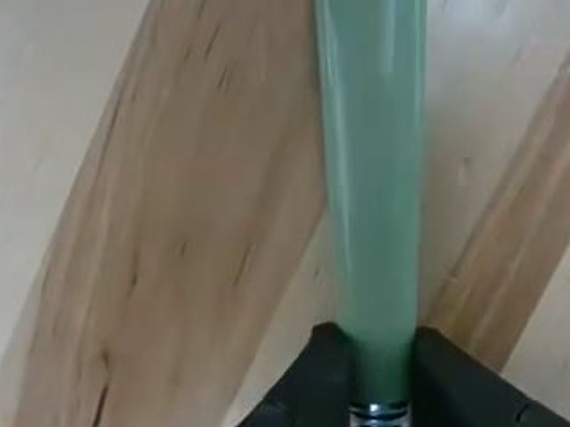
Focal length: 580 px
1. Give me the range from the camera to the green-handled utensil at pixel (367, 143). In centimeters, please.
8.5cm
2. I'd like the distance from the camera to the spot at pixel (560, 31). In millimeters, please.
89mm
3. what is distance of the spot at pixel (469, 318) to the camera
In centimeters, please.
9.3cm
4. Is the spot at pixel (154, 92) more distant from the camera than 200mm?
no
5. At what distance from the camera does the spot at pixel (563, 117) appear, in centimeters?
9.0cm
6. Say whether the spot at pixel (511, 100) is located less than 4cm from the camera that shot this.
no
